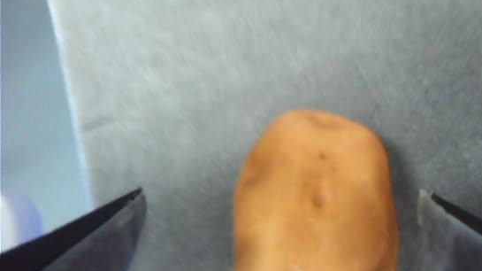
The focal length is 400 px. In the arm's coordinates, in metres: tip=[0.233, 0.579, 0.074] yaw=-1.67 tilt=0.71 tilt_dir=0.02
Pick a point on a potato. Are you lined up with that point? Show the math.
Potato: at (314, 216)
Going straight down, the gripper lands at: (289, 199)
Gap right in the image ≈ 0.009 m
Gap up in the image ≈ -0.006 m
Image right, in the arm's axes = (cos(yaw), sin(yaw)) = (cos(-1.67), sin(-1.67)) = (-0.099, -0.995)
Image up, in the arm's axes = (-sin(yaw), cos(yaw)) = (0.995, -0.099)
Move = gap right * image right + gap up * image up = 0.009 * (-0.099, -0.995) + (-0.006) * (0.995, -0.099) = (-0.007, -0.008) m
New position = tip + move = (0.233, 0.579) + (-0.007, -0.008) = (0.226, 0.571) m
Length of the move = sqrt((-0.007)^2 + (-0.008)^2) = 0.011 m
Lined up (within 0.02 m)? 0.011 < 0.02, so yes
